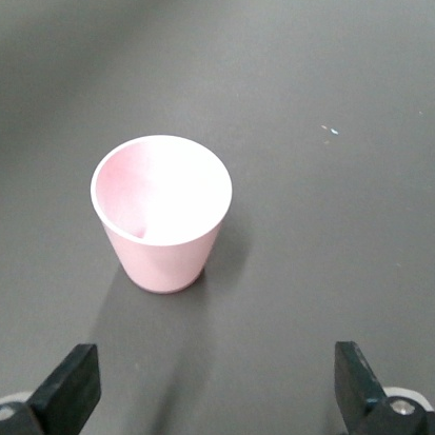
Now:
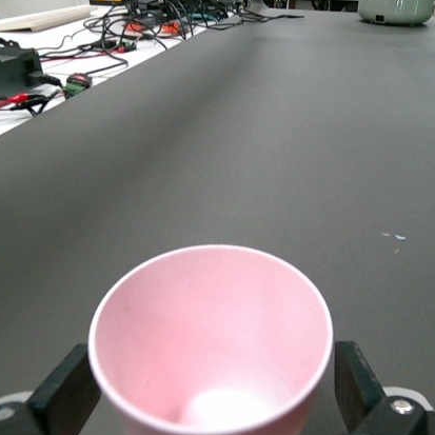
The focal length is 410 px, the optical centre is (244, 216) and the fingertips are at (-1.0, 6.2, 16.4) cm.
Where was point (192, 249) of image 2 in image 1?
[161, 133]
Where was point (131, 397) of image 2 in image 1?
[114, 220]
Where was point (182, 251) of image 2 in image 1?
[155, 134]
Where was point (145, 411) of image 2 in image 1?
[125, 229]
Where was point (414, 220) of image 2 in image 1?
[351, 118]
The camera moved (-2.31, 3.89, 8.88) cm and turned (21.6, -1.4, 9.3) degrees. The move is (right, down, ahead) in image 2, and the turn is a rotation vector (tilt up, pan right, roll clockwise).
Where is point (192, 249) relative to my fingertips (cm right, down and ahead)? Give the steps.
Same point in image 1: (161, 133)
Lens distortion: small
Without the rotation = (161, 133) rotated by (-21.6, 1.4, -9.3) degrees = (172, 303)
Shift in y = 303 - 249 = 54 px
Pixels from centre = 303 - 216 = 87 px
Depth = (focal length * move down - pixels from centre * move ahead) / shift = (410 * 3.89 - 87 * 8.88) / 54 = (1594.9 - 772.56) / 54 = 822.34 / 54 = 15.2 cm
Right of the camera = (x - centre x) * depth / focal length = (192 - 244) * 15.2 / 410 = -1.9 cm
Down from the camera = (y - centre y) * depth / focal length = (249 - 216) * 15.2 / 410 = 1.2 cm
Offset = (right, down, depth) - fingertips = (-1.9, 1.2, 15.2) - (-1.0, 6.2, 16.4) = (-0.9, -5.0, -1.2) cm
Between the fingers? no
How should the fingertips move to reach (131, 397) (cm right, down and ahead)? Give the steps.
Same point in image 1: (114, 220)
Lens distortion: small
Without the rotation = (114, 220) rotated by (-21.6, 1.4, -9.3) degrees = (130, 405)
Shift in y = 405 - 397 = 8 px, too small to triangulate
Estimated depth ~ 14.6 cm
Right of the camera = (x - centre x) * depth / focal length = (131 - 244) * 14.6 / 410 = -4.0 cm
Down from the camera = (y - centre y) * depth / focal length = (397 - 216) * 14.6 / 410 = 6.4 cm
Offset = (right, down, depth) - fingertips = (-4.0, 6.4, 14.6) - (-1.0, 6.2, 16.4) = (-3.0, 0.2, -1.8) cm
Between the fingers? maybe
